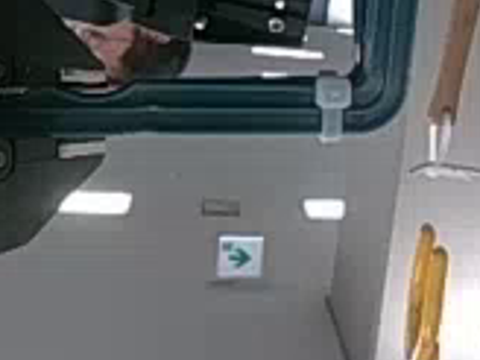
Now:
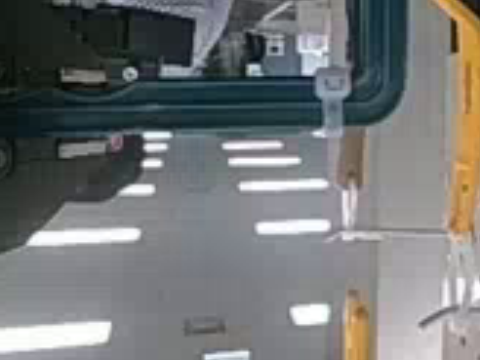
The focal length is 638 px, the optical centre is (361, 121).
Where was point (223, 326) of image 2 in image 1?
[239, 210]
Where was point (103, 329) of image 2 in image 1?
[122, 200]
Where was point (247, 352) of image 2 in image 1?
[261, 238]
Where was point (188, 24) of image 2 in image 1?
out of view
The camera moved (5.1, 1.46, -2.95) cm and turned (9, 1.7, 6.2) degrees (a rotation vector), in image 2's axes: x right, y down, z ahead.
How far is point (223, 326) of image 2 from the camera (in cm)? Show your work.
In image 1: (239, 210)
Lens distortion: small
With the camera's turn undone = (239, 210) rotated by (-9, -1.7, -6.2) degrees = (231, 331)
Shift in x = 231 - 223 = 8 px, too small to triangulate
Depth ≈ 340.2 cm
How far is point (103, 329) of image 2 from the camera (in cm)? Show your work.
In image 1: (122, 200)
Lens distortion: small
With the camera's turn undone = (122, 200) rotated by (-9, -1.7, -6.2) degrees = (107, 334)
Shift in y = 334 - 329 = 5 px, too small to triangulate
Depth ≈ 329.5 cm
